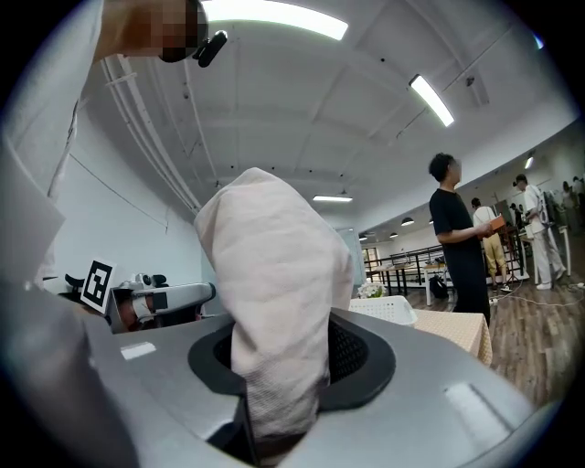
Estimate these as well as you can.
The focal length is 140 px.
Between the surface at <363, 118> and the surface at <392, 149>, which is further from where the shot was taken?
the surface at <392, 149>

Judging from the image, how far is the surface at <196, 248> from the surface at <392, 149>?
~20.0 ft

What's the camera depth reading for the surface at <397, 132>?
~7.6 ft

